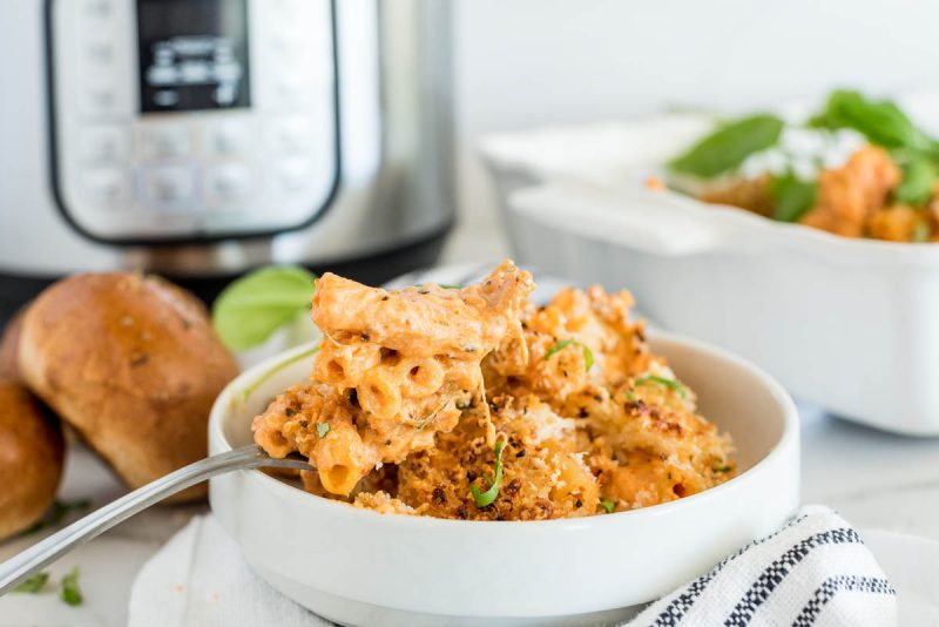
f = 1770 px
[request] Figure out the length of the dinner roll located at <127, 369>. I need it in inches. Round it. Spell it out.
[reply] Three inches.
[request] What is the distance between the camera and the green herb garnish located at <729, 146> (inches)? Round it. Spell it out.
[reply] Thirty inches.
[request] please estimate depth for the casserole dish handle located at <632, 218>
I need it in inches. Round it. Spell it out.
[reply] Twenty-five inches.
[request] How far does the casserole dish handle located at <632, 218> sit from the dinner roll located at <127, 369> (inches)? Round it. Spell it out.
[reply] Eight inches.
